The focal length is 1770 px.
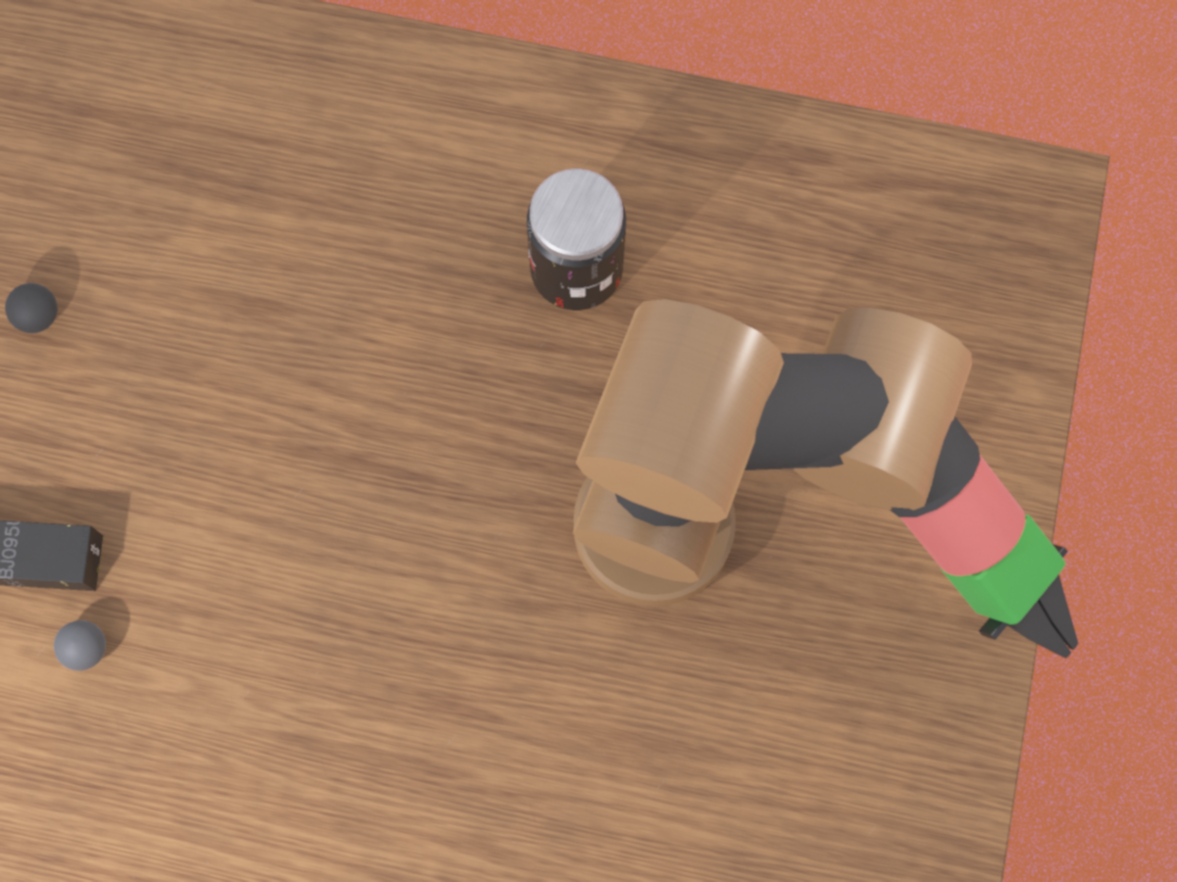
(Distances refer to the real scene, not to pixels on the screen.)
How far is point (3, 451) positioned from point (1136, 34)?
1813 millimetres

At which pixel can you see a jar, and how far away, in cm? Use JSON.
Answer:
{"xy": [576, 239], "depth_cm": 140.1}

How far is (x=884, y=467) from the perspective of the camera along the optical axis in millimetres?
1180

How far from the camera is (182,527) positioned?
4.837 ft

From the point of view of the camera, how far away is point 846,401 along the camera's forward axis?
116.7 centimetres

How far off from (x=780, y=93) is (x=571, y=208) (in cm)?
28.1

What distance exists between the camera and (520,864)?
4.612ft

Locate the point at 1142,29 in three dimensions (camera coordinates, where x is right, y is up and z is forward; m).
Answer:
(0.814, 0.605, 2.604)

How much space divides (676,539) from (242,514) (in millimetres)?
400

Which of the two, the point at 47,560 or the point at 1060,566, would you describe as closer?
the point at 1060,566

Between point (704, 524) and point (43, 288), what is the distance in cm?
60.7

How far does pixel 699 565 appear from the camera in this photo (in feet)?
4.312

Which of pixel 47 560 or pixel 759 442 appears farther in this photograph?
pixel 47 560

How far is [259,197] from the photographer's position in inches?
61.05

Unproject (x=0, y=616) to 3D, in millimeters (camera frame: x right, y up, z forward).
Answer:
(-483, -145, 1454)

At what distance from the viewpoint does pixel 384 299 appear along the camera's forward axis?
152.7cm

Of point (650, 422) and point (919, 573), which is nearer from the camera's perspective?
point (650, 422)

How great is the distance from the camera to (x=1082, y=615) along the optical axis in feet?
7.808
